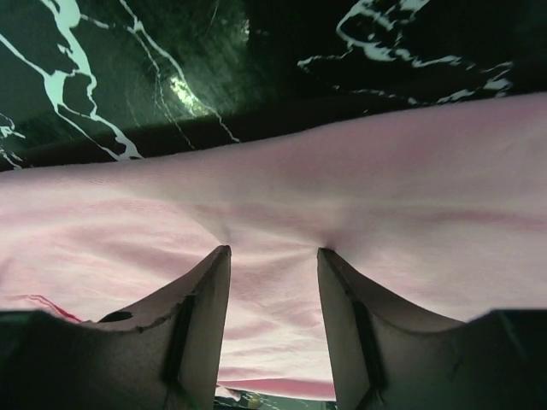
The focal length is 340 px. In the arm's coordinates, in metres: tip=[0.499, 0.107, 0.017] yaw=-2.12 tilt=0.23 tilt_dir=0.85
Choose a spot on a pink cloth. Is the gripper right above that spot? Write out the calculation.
Pink cloth: at (428, 196)
Spot straight below the gripper: (273, 250)
Offset right in the picture ~ 0.052 m
Offset up in the picture ~ 0.045 m
Picture right, in the arm's axes = (cos(yaw), sin(yaw)) = (cos(-2.12), sin(-2.12)) = (-0.522, -0.853)
Picture up, in the arm's axes = (-sin(yaw), cos(yaw)) = (0.853, -0.522)
Move = offset right * picture right + offset up * picture up = 0.052 * (-0.522, -0.853) + 0.045 * (0.853, -0.522) = (0.011, -0.068) m
Target = tip + move = (0.499, 0.107) + (0.011, -0.068) = (0.510, 0.039) m
Distance to move = sqrt(0.011**2 + (-0.068)**2) = 0.069 m
Lined up (within 0.02 m)? 0.069 >= 0.02, so no
